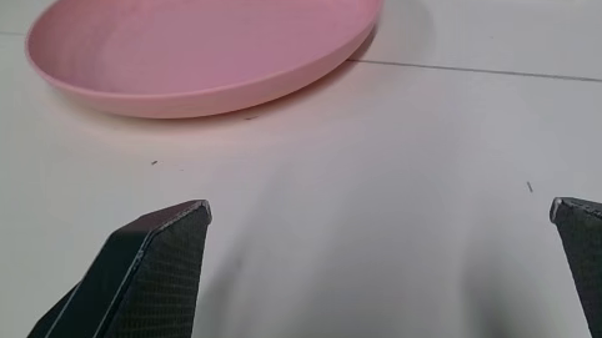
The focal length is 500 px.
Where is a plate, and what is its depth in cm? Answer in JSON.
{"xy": [226, 28], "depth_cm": 30.0}
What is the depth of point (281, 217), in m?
0.190
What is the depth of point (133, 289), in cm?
6.7
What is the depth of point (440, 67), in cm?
25.8
